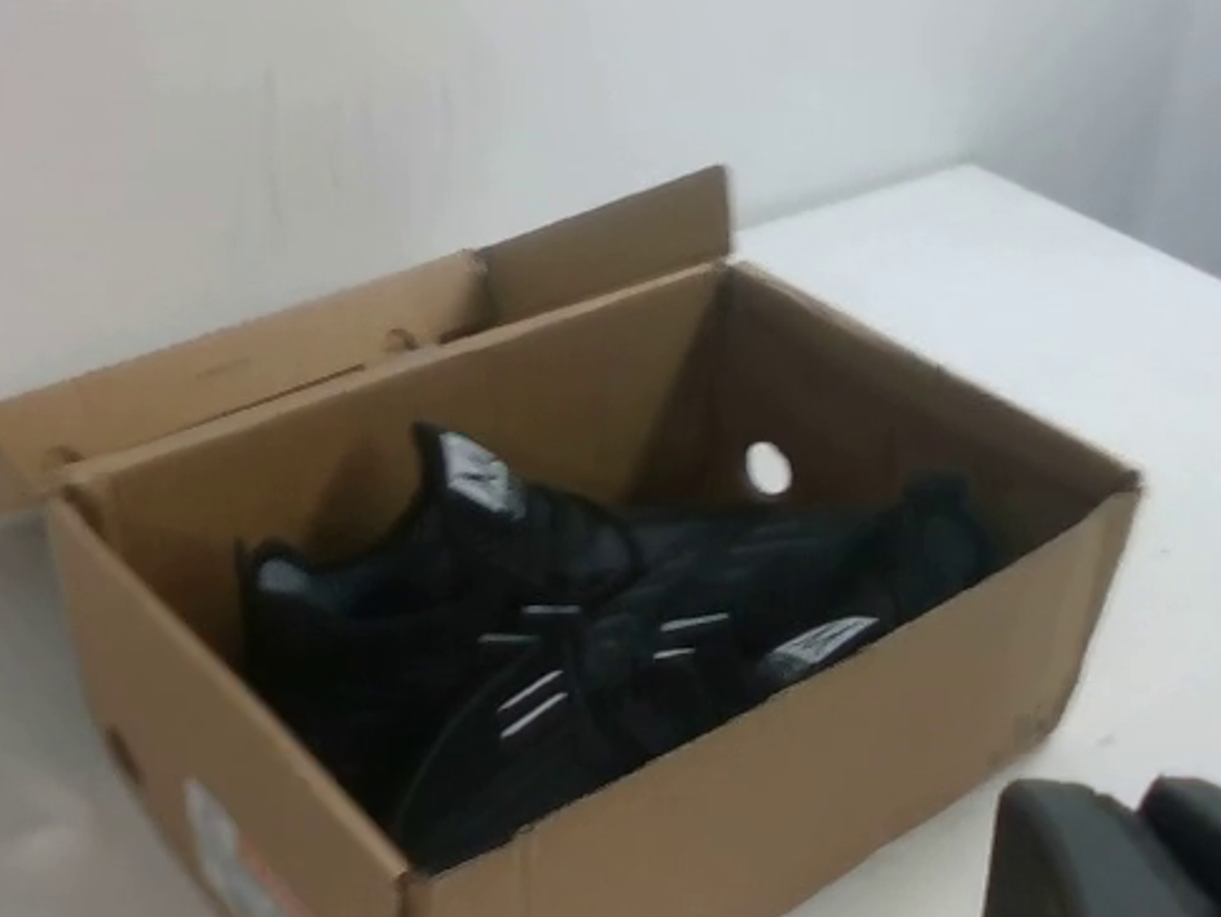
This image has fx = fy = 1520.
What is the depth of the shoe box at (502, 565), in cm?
59.4
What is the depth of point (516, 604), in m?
0.557
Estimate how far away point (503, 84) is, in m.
0.823
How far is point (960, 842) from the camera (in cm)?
57.5
